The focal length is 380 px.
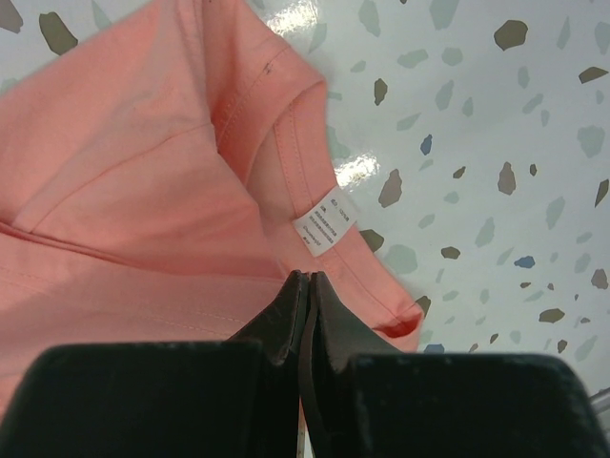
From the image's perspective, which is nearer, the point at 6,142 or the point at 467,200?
the point at 6,142

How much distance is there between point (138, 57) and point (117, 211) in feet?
0.237

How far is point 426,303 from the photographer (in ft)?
0.824

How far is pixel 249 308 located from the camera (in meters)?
0.214

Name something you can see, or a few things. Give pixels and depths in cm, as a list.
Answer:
- small white label (324, 227): 21.1 cm

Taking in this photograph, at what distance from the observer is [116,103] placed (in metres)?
0.171

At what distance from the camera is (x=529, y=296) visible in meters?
0.264

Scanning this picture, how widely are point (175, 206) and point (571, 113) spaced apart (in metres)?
0.232

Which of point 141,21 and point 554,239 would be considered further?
point 554,239

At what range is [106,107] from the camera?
17.1 centimetres

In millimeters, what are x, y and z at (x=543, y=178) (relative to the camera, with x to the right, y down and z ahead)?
(145, -35, 232)

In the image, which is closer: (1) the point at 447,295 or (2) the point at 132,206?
(2) the point at 132,206

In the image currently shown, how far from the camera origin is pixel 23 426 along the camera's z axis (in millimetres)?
30

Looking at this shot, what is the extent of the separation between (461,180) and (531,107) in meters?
0.056

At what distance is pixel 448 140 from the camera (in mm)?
213

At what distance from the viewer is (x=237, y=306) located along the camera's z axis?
8.36 inches

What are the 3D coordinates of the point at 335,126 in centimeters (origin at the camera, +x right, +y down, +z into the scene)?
(1.2, -5.8, 20.0)

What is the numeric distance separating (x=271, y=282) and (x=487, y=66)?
168mm
